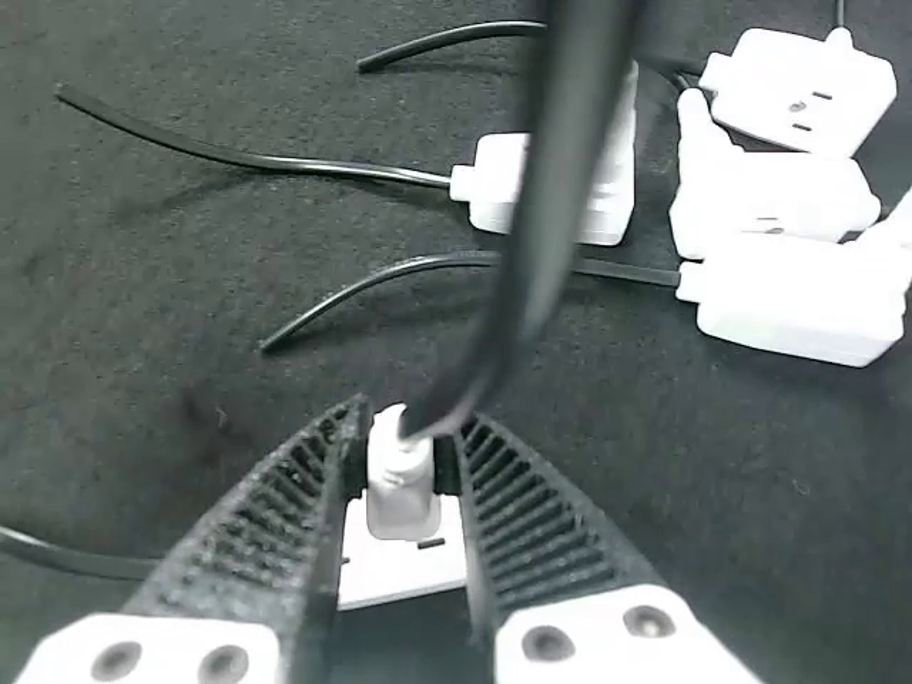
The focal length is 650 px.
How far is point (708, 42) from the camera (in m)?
0.247
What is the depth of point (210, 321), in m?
0.194
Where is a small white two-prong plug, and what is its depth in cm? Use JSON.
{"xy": [401, 499], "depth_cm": 11.9}
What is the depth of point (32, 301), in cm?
19.9
